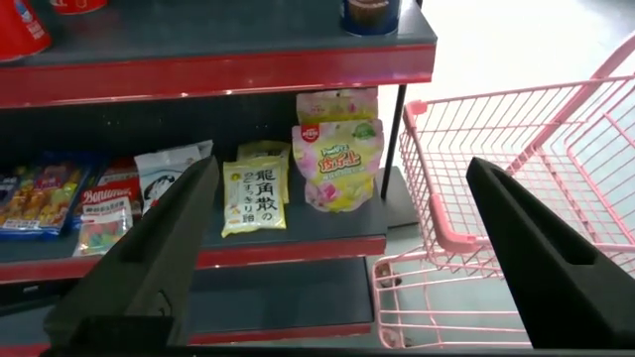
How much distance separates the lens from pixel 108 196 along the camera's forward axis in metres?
0.700

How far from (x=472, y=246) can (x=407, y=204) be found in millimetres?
958

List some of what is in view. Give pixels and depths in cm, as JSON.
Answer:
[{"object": "pink-green bag", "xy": [337, 158], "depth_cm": 62.2}, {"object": "yellow bag", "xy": [252, 193], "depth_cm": 72.3}]

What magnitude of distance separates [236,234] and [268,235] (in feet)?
0.218

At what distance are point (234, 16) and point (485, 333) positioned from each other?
1098 millimetres

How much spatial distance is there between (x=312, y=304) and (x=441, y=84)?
131.1cm

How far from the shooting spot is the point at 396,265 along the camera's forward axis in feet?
4.007

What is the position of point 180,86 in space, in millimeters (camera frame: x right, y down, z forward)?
(-142, -98, 341)

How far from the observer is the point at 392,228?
1.315 metres

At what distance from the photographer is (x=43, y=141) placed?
31.64 inches

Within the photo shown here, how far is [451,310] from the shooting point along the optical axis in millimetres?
1088

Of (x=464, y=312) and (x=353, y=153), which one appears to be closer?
(x=353, y=153)

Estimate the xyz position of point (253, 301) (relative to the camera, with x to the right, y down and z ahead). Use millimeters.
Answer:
(-195, 385, 1025)

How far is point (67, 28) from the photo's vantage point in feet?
1.254

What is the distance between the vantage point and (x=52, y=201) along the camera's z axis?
0.709 meters

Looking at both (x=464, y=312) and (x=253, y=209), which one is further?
(x=464, y=312)

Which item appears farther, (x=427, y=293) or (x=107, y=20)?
(x=427, y=293)

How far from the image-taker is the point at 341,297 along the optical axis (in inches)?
41.00
